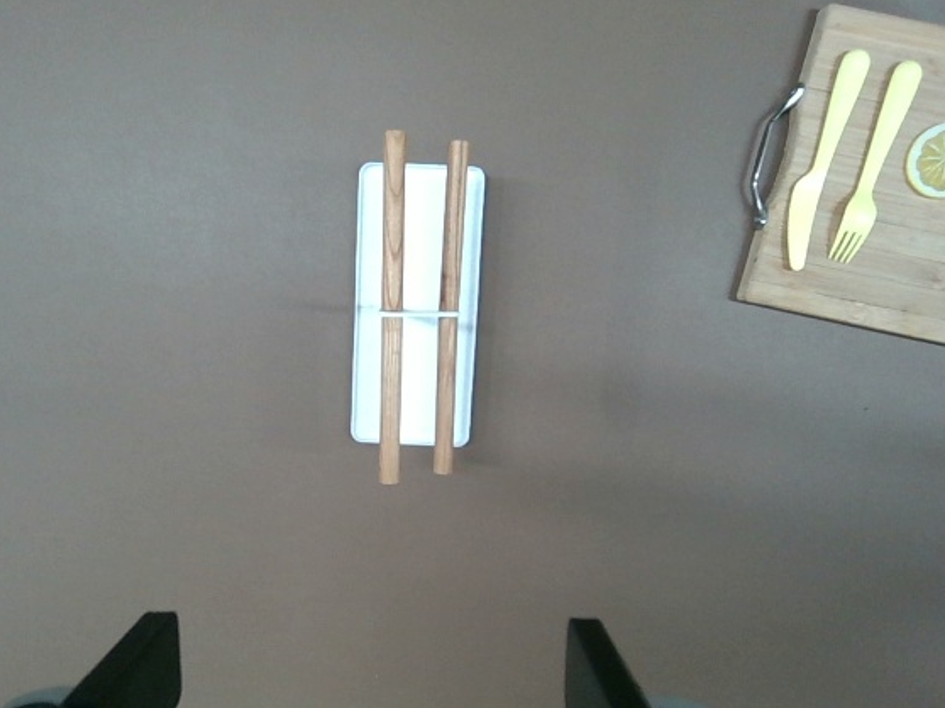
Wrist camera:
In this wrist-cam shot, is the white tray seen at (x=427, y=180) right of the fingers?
Yes
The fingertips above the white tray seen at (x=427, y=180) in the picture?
No
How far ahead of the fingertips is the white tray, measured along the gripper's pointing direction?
385 millimetres
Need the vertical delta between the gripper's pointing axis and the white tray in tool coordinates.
Up: 212 millimetres
